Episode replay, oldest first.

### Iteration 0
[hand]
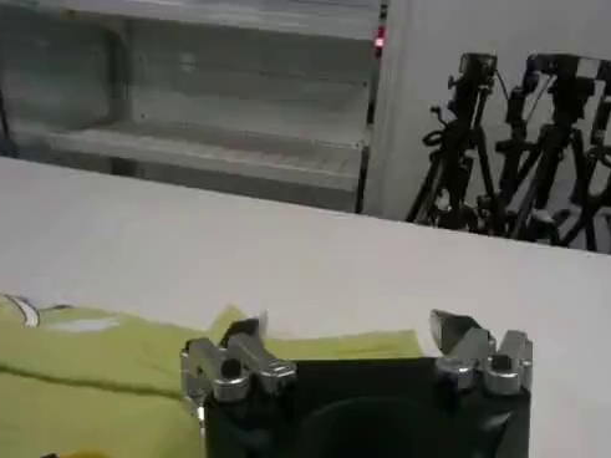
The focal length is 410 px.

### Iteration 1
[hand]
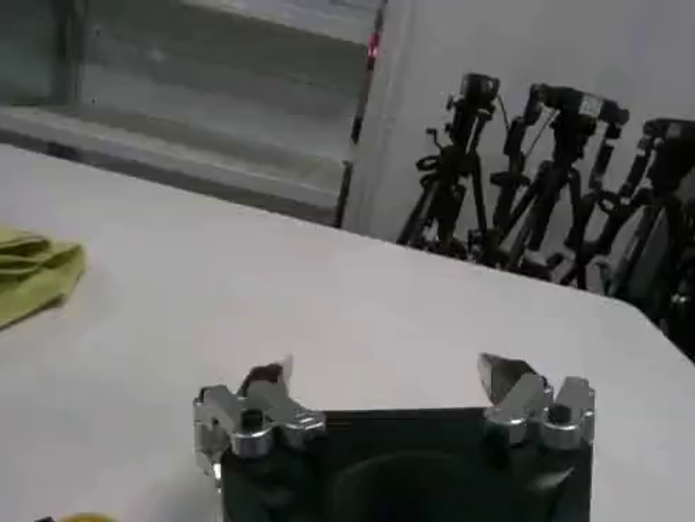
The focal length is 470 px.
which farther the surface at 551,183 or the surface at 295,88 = surface at 295,88
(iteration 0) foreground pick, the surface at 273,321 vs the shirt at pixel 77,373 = shirt at pixel 77,373
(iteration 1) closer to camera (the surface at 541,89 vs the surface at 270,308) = surface at 270,308
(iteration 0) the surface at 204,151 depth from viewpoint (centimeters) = 123.4
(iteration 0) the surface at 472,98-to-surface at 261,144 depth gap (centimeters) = 29.9
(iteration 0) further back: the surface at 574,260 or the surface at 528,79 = surface at 528,79
